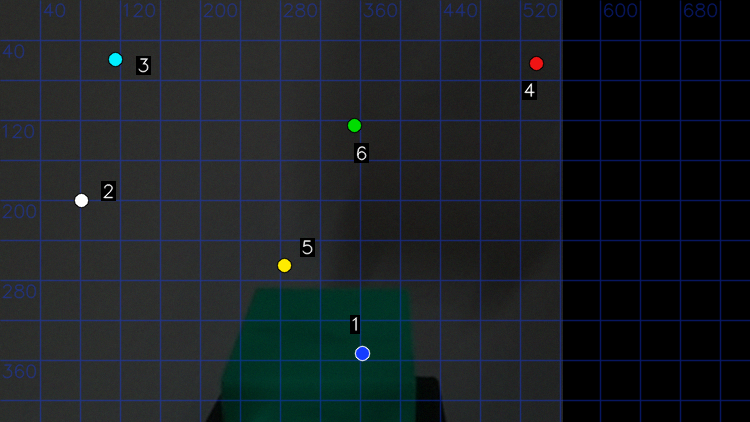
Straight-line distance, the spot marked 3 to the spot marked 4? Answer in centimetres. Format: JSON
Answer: {"result_cm": 12.3}
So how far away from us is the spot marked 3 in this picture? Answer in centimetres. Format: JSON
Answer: {"result_cm": 20.4}
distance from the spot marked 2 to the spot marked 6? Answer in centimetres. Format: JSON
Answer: {"result_cm": 9.6}
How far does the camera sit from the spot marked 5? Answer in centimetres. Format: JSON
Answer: {"result_cm": 20.6}
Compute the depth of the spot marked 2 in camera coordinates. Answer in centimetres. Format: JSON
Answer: {"result_cm": 22.4}
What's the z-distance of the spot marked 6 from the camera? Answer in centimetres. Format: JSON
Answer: {"result_cm": 18.6}
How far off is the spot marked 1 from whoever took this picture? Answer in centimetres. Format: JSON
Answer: {"result_cm": 12.1}
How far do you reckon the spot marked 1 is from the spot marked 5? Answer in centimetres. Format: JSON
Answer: {"result_cm": 8.7}
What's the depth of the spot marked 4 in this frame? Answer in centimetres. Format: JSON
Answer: {"result_cm": 16.4}
